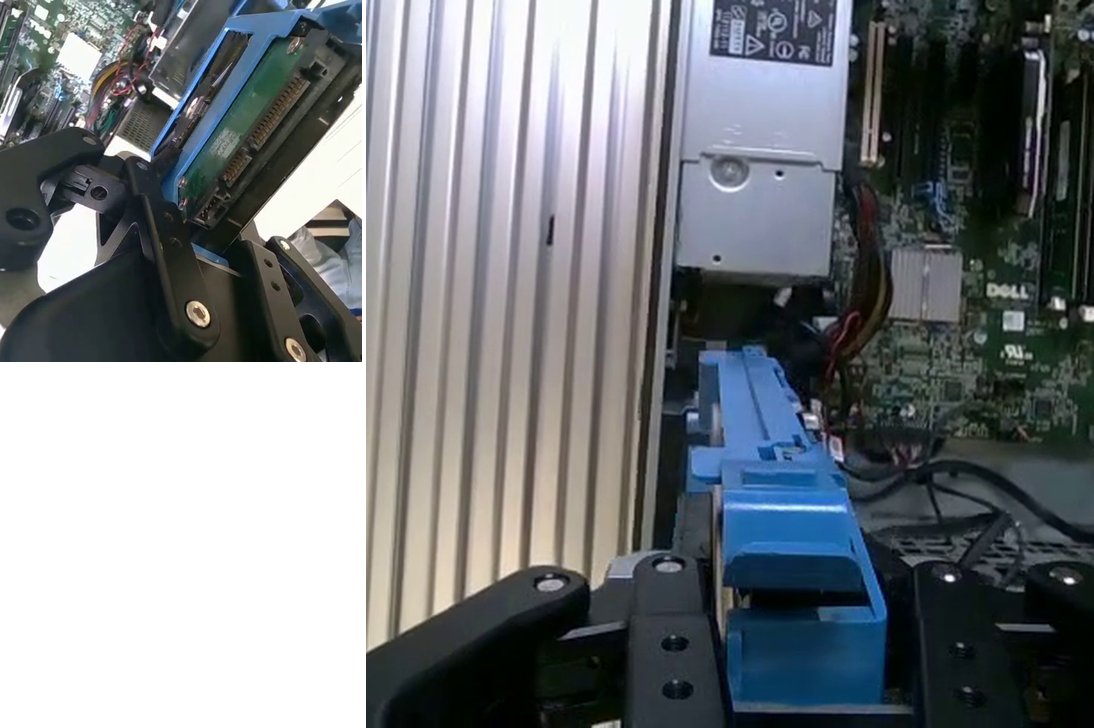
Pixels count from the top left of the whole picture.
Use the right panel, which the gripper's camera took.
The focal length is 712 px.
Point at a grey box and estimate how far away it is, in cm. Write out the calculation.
Location: (759, 68)
Opposite edges: (686, 67), (846, 75)
Span in pixels = sqrt((846 - 686)^2 + (75 - 67)^2) = 160 px
Real span: about 6.6 cm
Distance = focal length * real span / span in pixels = 712 * 6.6 / 160 = 29.4 cm
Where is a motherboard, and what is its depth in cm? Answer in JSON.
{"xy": [1047, 225], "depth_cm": 44.0}
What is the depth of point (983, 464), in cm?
44.6
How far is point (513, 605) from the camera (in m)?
0.10
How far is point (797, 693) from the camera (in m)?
0.10
